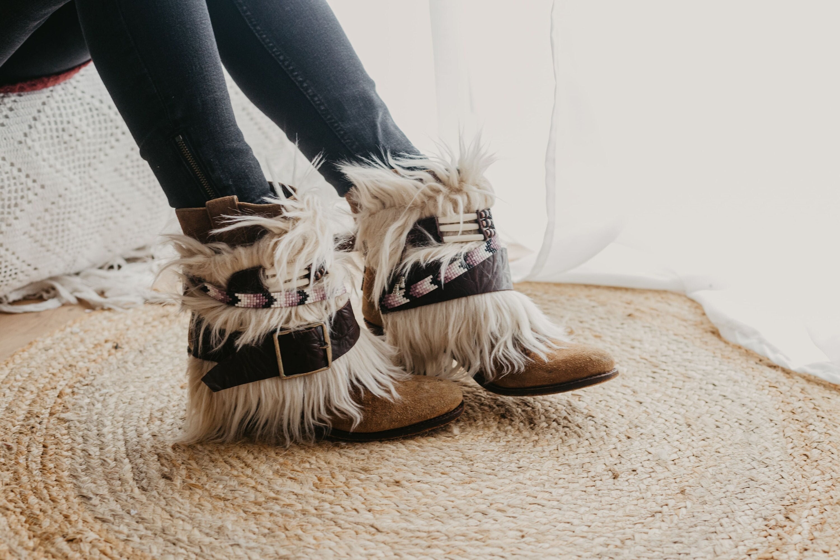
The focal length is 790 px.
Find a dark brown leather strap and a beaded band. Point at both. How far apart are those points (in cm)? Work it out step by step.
Dark brown leather strap: pixel (275, 352), depth ≈ 71.8 cm
Beaded band: pixel (268, 297), depth ≈ 71.0 cm
Offset across the image ≈ 5.0 cm
Depth offset = 71.8 − 71.0 = 0.8 cm
Straight-line distance = √(offset across the image² + depth offset²) = √(5.0² + 0.8²) = 5.1 cm
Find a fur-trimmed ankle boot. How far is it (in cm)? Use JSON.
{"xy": [286, 333], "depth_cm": 71.4}
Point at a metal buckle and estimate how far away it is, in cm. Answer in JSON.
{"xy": [323, 347], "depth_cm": 72.6}
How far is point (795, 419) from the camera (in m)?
0.79
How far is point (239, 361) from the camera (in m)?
0.72
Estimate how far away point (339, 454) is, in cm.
74.3
